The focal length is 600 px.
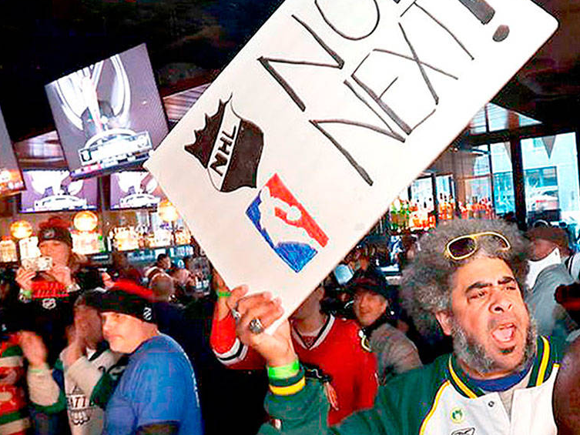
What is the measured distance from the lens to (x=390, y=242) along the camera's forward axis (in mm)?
10413

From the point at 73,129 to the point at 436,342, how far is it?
430cm

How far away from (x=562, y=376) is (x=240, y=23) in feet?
17.3

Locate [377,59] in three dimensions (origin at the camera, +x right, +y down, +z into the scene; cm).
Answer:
(20, -35, 134)

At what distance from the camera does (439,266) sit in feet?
6.51

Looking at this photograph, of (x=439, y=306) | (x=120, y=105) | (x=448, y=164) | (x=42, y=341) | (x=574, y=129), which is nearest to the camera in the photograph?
(x=439, y=306)

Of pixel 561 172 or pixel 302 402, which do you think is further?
pixel 561 172

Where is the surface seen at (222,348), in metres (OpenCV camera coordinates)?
(-0.30, 0.60, 2.78)

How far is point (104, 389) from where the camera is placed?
11.2 feet

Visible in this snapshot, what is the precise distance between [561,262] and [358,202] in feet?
11.3

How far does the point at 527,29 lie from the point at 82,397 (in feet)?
10.5

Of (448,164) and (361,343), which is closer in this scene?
(361,343)

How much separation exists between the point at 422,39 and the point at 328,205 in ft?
1.36

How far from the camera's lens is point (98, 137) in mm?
5975

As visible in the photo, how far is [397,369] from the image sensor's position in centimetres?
328

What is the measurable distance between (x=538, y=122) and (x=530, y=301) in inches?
300

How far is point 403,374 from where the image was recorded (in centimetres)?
182

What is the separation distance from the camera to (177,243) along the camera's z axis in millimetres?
14161

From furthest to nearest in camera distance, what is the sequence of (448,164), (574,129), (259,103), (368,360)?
(448,164)
(574,129)
(368,360)
(259,103)

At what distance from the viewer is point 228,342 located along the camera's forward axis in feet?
9.06

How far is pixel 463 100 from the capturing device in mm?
1203

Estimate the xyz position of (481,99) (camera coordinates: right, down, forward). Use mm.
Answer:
(385, -237, 1167)

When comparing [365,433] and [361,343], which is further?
[361,343]
